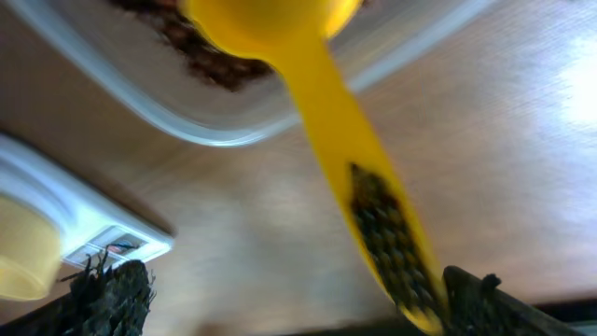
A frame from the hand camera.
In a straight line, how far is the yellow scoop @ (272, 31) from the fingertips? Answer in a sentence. The separation between the fingertips and the yellow scoop @ (272, 31) measures 7.8 cm.
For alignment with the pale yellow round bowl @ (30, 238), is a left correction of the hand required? Yes.
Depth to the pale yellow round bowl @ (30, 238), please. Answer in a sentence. From the lens, the pale yellow round bowl @ (30, 238) is about 25.4 cm away.
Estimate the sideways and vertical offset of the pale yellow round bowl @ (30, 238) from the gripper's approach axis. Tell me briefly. Shift 22.6 cm to the left and 8.9 cm down.
